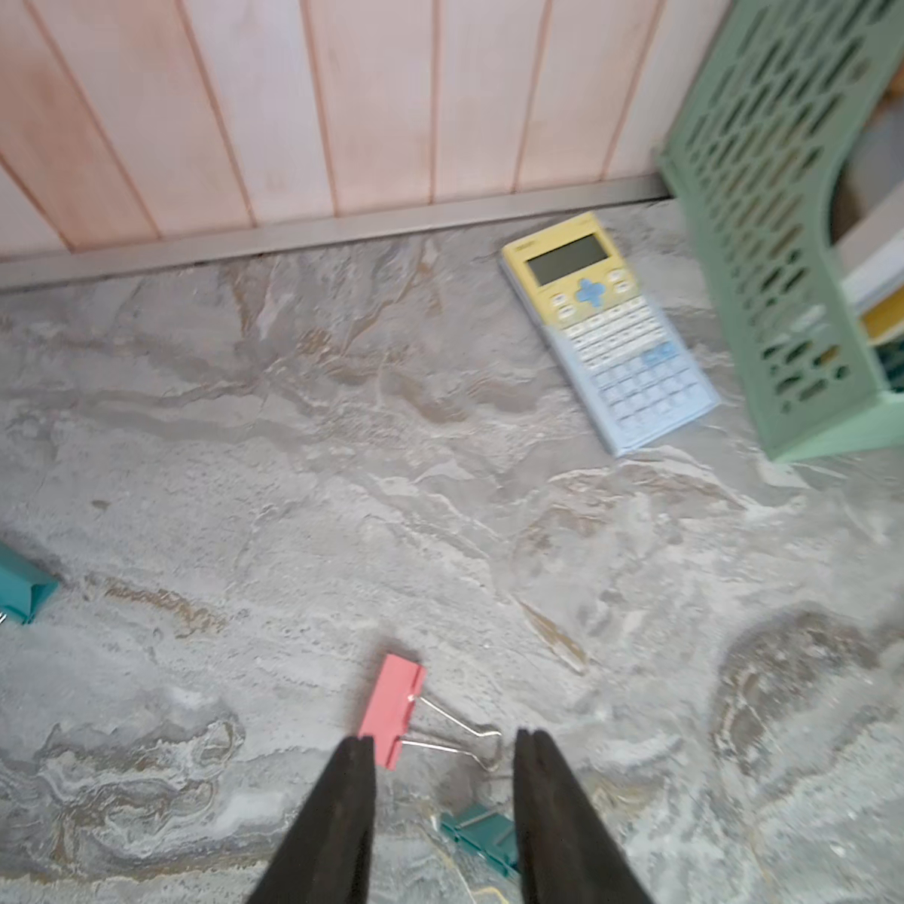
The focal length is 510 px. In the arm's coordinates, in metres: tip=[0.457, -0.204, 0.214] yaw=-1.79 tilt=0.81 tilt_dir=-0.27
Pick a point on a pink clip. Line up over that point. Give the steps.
Pink clip: pixel (392, 707)
Spot straight below the gripper: (425, 686)
Gap right in the picture: about -0.018 m
Gap up in the picture: about -0.010 m
Picture right, in the arm's axes = (cos(yaw), sin(yaw)) = (cos(-1.79), sin(-1.79)) = (-0.217, -0.976)
Picture up, in the arm's axes = (-sin(yaw), cos(yaw)) = (0.976, -0.217)
Move = gap right * picture right + gap up * picture up = -0.018 * (-0.217, -0.976) + (-0.010) * (0.976, -0.217) = (-0.006, 0.020) m
New position = tip + move = (0.457, -0.204) + (-0.006, 0.020) = (0.451, -0.184) m
Length of the move = sqrt((-0.006)^2 + 0.020^2) = 0.021 m
Lined up before moving (within 0.02 m)? 0.021 >= 0.02, so no
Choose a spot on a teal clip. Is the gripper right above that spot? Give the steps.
Teal clip: pixel (481, 836)
Spot straight below the gripper: (425, 686)
Gap right in the picture: about 0.027 m
Gap up in the picture: about -0.063 m
Picture right, in the arm's axes = (cos(yaw), sin(yaw)) = (cos(-1.79), sin(-1.79)) = (-0.217, -0.976)
Picture up, in the arm's axes = (-sin(yaw), cos(yaw)) = (0.976, -0.217)
Move = gap right * picture right + gap up * picture up = 0.027 * (-0.217, -0.976) + (-0.063) * (0.976, -0.217) = (-0.067, -0.013) m
New position = tip + move = (0.457, -0.204) + (-0.067, -0.013) = (0.390, -0.217) m
Length of the move = sqrt((-0.067)^2 + (-0.013)^2) = 0.068 m
Lined up (within 0.02 m)? 0.068 >= 0.02, so no
